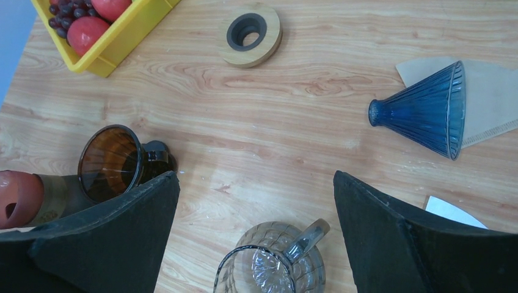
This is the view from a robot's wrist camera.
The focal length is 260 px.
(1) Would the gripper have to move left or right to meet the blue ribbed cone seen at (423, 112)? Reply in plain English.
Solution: With the gripper as reference, the blue ribbed cone seen at (423, 112) sits to the right.
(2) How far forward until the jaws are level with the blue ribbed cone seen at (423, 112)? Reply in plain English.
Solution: The blue ribbed cone seen at (423, 112) lies ahead of the gripper tips, along the gripper axis, by 9.8 cm.
